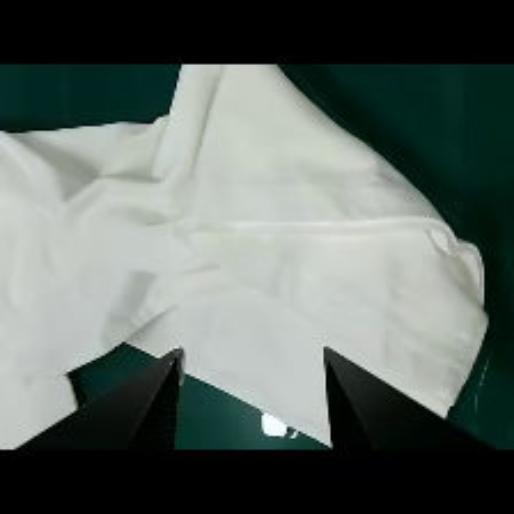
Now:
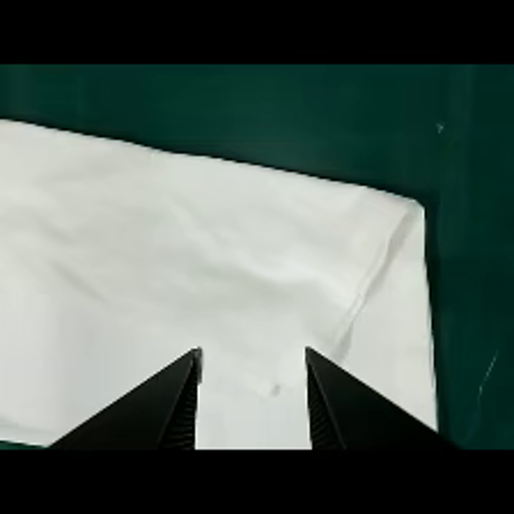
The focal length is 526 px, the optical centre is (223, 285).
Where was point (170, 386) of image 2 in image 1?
on the gripper
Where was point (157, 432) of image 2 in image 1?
on the gripper
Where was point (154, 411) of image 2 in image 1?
on the gripper
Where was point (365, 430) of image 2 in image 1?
on the gripper
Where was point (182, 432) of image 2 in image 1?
on the gripper
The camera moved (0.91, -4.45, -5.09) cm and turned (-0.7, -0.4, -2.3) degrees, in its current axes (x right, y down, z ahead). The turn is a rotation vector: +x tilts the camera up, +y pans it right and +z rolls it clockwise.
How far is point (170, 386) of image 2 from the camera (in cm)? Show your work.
Match in image 1: it moves with the camera, so can't triangulate
Depth: about 13.4 cm
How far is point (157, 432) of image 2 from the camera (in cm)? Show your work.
Match in image 1: it moves with the camera, so can't triangulate
Depth: about 11.2 cm
